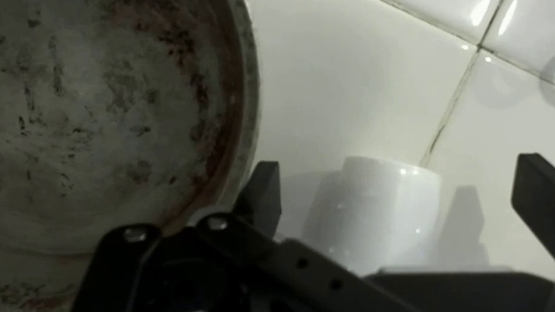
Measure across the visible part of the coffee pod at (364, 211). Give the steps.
Real size ≈ 5.3 cm
Edge pixels: (315, 194), (437, 238)
Size in pixels = √((437 - 315)² + (238 - 194)²) = 130 px
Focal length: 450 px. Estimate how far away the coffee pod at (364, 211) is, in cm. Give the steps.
Distance = focal length · real size / size in pixels = 450 · 5.3 / 130 = 18.3 cm
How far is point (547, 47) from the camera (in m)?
0.19
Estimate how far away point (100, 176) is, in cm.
18.9
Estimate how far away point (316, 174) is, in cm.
18.8
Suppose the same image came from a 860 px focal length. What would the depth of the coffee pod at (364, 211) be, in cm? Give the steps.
Distance = focal length · real size / size in pixels = 860 · 5.3 / 130 = 35.1 cm
